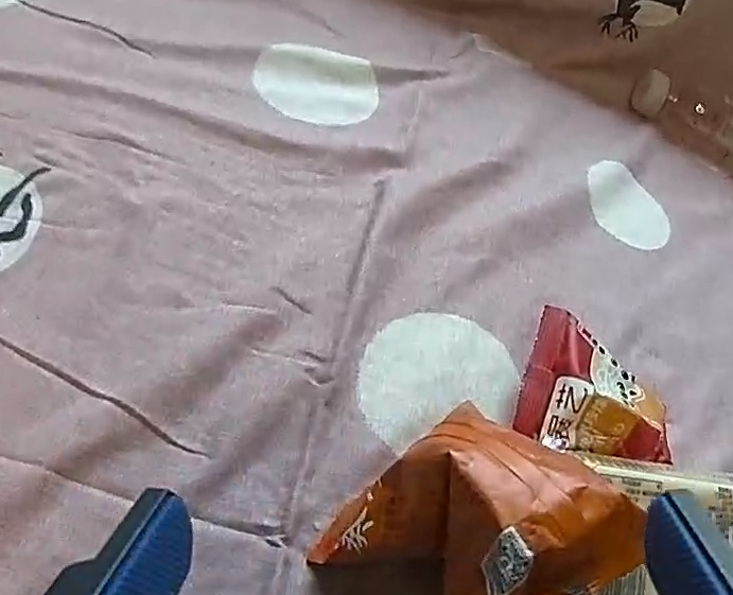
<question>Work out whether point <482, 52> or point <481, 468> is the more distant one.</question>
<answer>Point <482, 52></answer>
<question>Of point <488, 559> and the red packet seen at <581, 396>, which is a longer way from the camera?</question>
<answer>The red packet seen at <581, 396></answer>
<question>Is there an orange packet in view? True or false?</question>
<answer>True</answer>
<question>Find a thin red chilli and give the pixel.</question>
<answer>Not in this picture</answer>
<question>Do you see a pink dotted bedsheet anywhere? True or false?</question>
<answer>True</answer>
